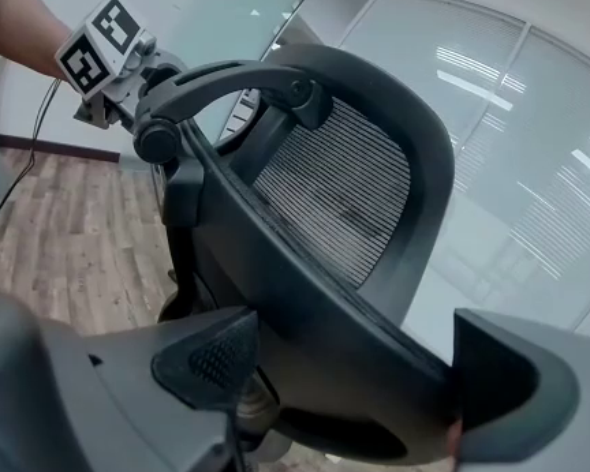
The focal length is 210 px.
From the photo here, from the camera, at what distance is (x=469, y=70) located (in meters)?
0.57

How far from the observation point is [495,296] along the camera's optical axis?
0.64 meters

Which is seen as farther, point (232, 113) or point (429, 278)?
point (232, 113)

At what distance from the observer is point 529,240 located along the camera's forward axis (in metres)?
0.52

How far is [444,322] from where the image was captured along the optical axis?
0.77 meters

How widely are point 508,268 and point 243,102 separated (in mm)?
2382

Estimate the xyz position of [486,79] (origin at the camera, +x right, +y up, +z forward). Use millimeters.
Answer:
(851, 731, 524)

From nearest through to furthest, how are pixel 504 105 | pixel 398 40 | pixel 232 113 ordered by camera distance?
pixel 504 105, pixel 398 40, pixel 232 113

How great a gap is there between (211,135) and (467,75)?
2.08m

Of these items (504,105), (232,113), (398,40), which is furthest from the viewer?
(232,113)

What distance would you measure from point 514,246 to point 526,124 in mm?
559

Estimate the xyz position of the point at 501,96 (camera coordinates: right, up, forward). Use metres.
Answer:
(0.894, 0.629, 0.496)

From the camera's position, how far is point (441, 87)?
26.66 inches

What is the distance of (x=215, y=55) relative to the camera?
1.36m

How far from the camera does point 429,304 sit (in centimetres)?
81.2

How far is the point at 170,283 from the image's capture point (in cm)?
111.0

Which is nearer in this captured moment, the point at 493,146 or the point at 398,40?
the point at 493,146

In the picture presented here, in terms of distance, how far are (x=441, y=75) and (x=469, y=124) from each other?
1.010 feet

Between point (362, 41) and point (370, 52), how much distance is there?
122 mm

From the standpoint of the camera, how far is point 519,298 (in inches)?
22.06

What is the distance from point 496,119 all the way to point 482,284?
77.0cm

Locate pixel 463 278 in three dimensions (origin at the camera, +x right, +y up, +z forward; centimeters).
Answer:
(74.1, -21.7, 72.7)

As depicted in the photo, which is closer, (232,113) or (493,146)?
(493,146)
